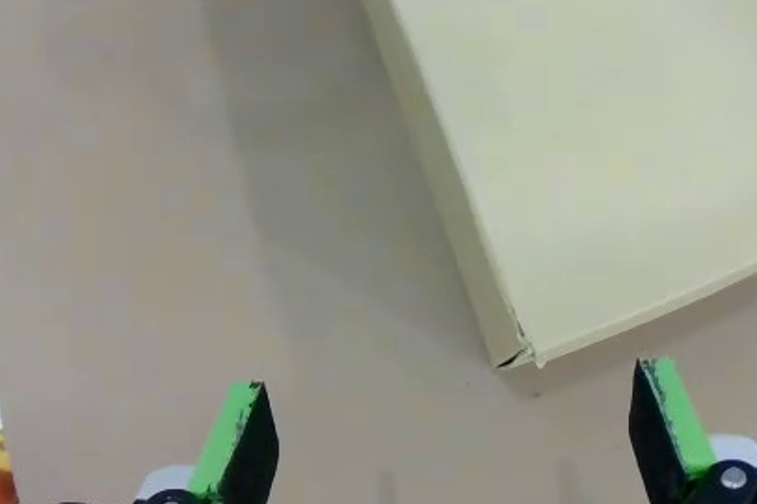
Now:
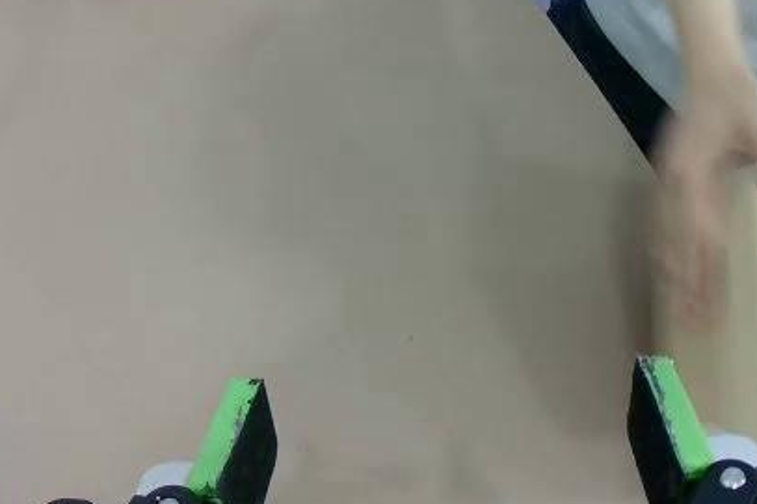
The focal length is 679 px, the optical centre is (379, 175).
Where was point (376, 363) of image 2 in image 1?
[486, 416]
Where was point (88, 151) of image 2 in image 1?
[228, 113]
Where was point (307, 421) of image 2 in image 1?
[389, 461]
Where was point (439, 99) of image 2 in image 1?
hidden
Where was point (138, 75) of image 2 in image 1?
[300, 44]
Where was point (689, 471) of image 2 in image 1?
on the gripper
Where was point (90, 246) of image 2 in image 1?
[205, 212]
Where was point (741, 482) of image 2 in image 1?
on the gripper
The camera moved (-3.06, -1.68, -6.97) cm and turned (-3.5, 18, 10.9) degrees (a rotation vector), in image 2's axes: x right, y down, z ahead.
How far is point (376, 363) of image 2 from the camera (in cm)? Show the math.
Same point in image 1: (486, 416)
Lens distortion: too large to triangulate
Depth by eye ~ 43.5 cm
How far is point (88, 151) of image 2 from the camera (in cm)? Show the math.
Same point in image 1: (228, 113)
Lens distortion: too large to triangulate
Depth by eye ~ 45.3 cm
